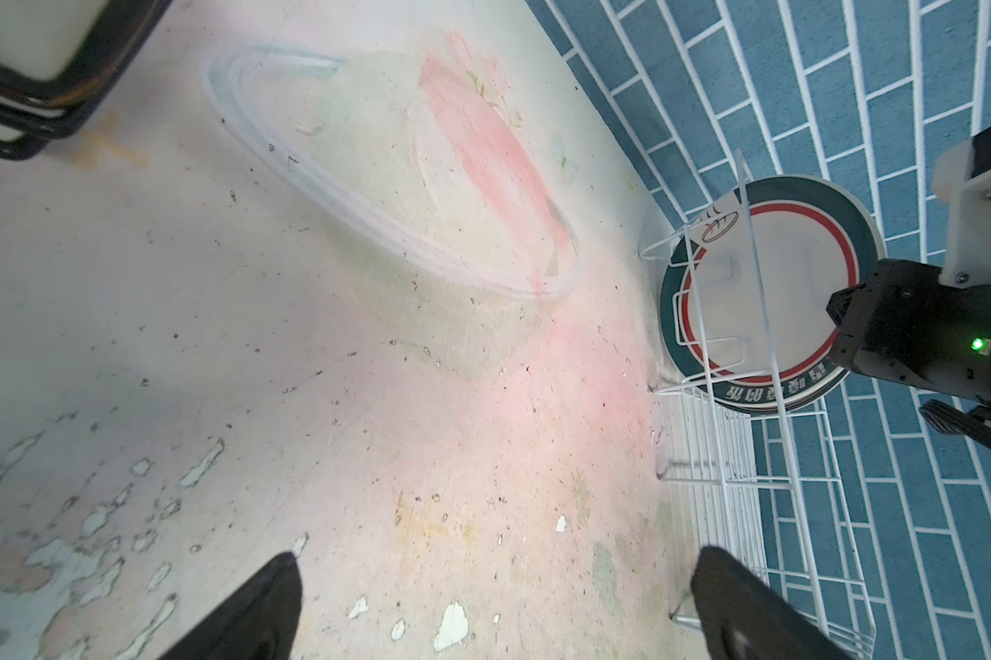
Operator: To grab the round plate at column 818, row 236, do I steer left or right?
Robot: Right
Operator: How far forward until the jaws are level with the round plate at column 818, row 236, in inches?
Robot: 10.2 inches
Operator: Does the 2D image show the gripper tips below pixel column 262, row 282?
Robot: Yes
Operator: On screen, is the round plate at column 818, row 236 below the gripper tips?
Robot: No
